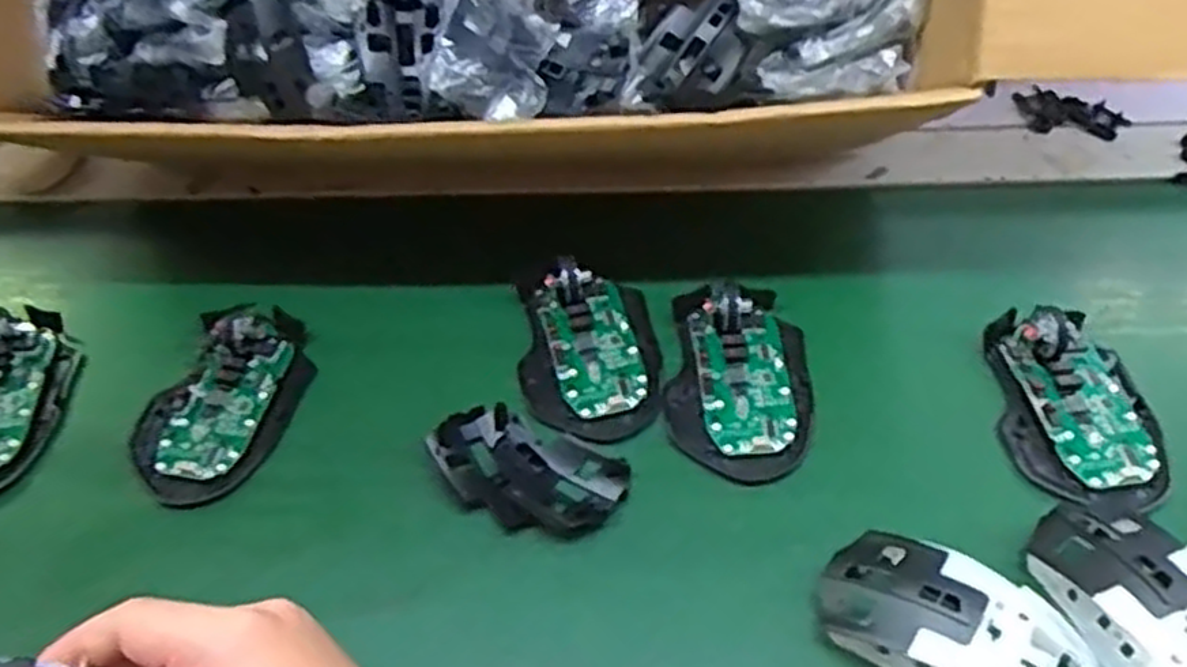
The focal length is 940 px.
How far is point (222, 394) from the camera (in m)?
0.493
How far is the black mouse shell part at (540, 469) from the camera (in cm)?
46.4
